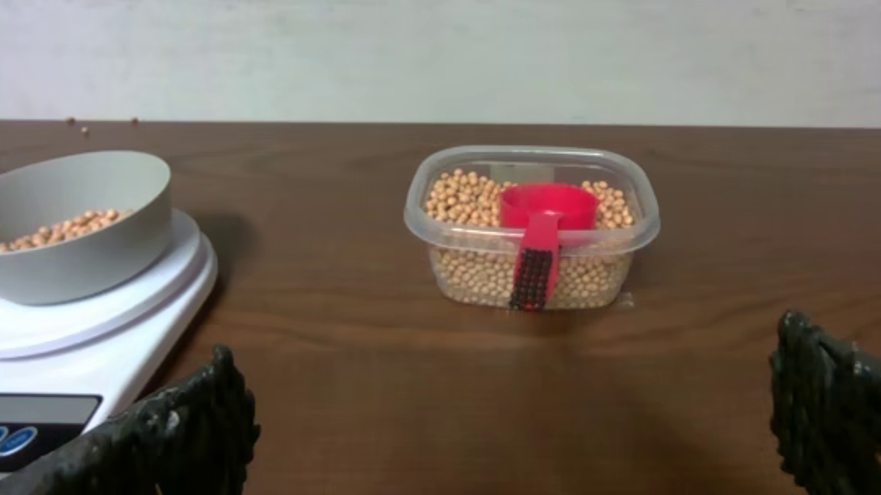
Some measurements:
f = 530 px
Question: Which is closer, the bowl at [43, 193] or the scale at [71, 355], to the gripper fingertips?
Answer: the scale

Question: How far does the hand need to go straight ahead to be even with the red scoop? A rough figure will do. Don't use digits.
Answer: twenty-two centimetres

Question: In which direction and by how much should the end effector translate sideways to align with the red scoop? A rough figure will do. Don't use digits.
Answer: right: three centimetres

